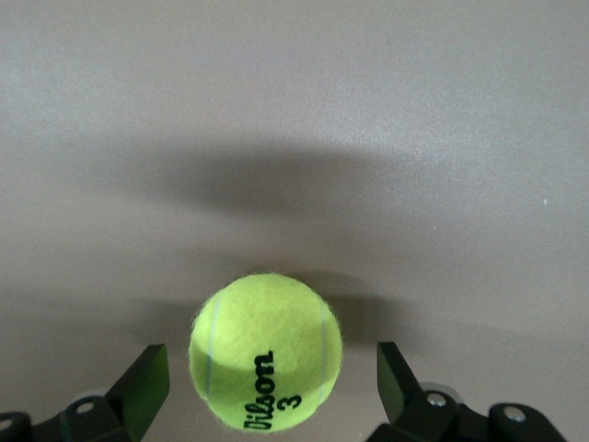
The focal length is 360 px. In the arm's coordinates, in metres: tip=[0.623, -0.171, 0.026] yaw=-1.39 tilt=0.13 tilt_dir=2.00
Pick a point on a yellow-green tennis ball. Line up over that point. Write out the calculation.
Yellow-green tennis ball: pixel (264, 354)
Spot straight below the gripper: (273, 352)
Error right in the image ≈ 0.002 m
Error up in the image ≈ 0.015 m
Image right, in the arm's axes = (cos(yaw), sin(yaw)) = (cos(-1.39), sin(-1.39)) = (0.180, -0.984)
Image up, in the arm's axes = (-sin(yaw), cos(yaw)) = (0.984, 0.180)
Move = error right · image right + error up · image up = 0.002 · (0.180, -0.984) + 0.015 · (0.984, 0.180) = (0.015, 0.001) m
Goal = tip + move = (0.623, -0.171) + (0.015, 0.001) = (0.638, -0.170) m
Distance to move = √(0.015² + 0.001²) = 0.015 m
Already lined up (within 0.02 m)? 0.015 < 0.02, so yes
